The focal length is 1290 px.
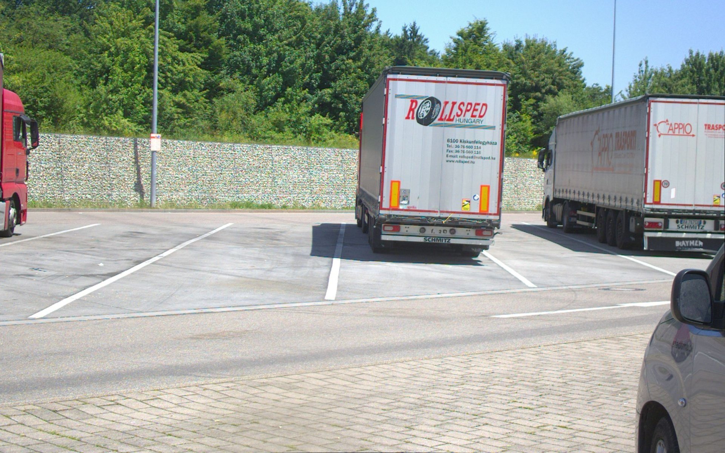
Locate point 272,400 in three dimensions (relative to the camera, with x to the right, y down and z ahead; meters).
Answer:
(-0.59, 1.20, 8.73)

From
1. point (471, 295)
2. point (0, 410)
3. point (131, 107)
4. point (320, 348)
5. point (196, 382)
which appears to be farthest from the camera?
point (131, 107)

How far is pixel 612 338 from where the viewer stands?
42.0ft

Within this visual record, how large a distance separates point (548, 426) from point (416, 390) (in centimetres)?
141

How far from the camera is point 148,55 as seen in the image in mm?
51109

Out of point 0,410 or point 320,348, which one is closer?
point 0,410

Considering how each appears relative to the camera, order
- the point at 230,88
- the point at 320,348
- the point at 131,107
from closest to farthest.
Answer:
the point at 320,348 < the point at 131,107 < the point at 230,88

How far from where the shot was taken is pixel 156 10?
176 feet

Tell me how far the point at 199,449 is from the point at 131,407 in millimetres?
1302

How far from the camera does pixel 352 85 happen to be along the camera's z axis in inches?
2307

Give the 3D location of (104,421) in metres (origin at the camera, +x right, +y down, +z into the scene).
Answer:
(-1.54, 1.19, 7.77)

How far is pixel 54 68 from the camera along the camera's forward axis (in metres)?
48.6

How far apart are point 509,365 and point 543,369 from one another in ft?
1.19

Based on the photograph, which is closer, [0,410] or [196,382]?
[0,410]

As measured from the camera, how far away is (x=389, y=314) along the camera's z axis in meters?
16.8

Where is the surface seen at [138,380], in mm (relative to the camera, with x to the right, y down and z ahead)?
(-1756, 1248, 10261)

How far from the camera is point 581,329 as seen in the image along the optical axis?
14889 millimetres

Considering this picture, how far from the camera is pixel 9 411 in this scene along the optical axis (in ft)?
25.8

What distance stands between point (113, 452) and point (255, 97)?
47685 millimetres

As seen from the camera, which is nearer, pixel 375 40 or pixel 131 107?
pixel 131 107

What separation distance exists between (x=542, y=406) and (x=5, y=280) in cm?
1277

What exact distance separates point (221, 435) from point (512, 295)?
524 inches

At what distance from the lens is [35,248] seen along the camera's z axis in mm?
26155
